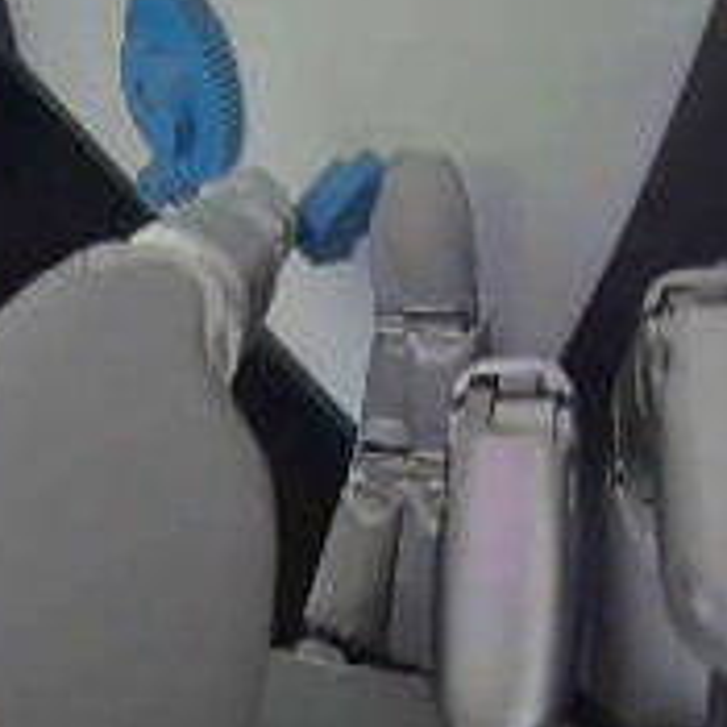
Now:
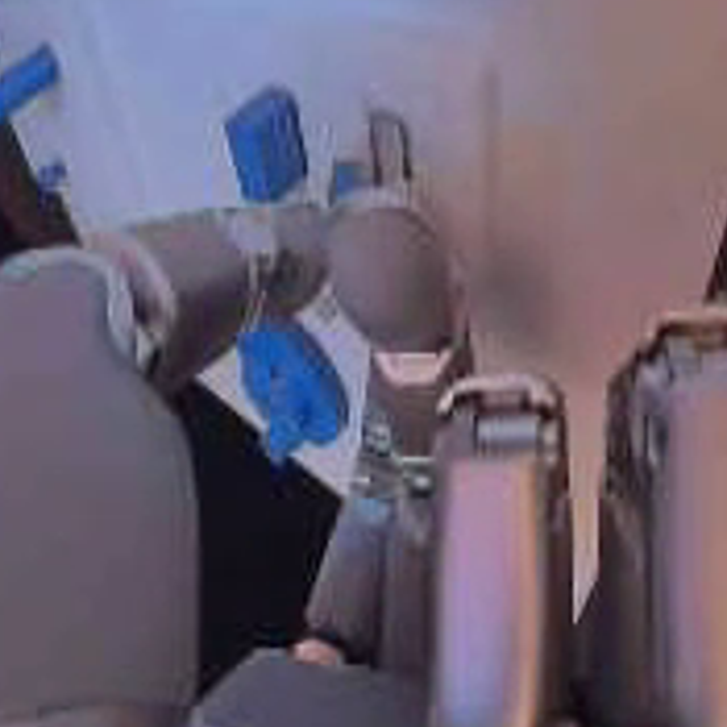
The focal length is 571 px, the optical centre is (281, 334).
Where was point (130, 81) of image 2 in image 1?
out of view
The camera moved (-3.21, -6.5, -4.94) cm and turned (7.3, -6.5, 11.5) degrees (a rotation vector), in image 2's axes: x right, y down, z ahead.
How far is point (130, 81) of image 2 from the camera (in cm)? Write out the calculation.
In image 1: out of view, so can't triangulate
Depth by eye ~ 22.6 cm
